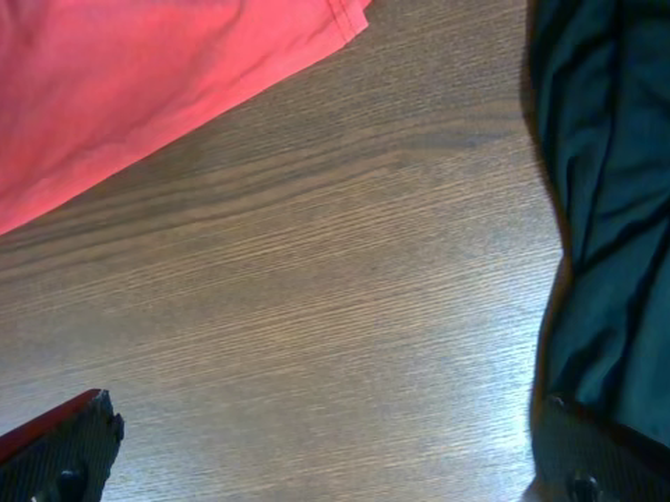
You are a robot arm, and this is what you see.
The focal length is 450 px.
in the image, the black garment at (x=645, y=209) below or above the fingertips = above
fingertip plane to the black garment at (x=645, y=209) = 0.16 m
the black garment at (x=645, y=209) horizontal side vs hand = right
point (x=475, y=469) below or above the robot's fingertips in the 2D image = below
